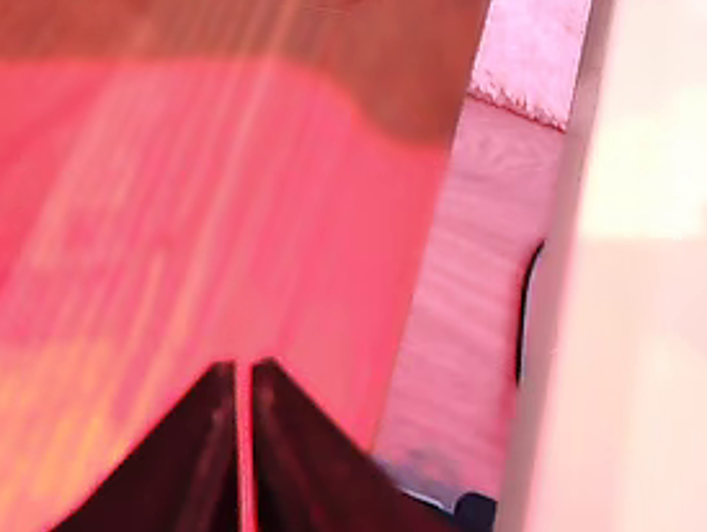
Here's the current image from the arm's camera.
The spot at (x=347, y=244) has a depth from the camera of 277mm.
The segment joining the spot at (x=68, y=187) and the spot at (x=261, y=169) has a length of 47mm.
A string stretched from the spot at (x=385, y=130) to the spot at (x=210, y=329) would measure 74mm.
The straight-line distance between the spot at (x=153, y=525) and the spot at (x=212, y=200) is 181mm.
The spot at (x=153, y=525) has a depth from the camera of 95mm.
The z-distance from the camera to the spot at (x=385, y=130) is 296mm.
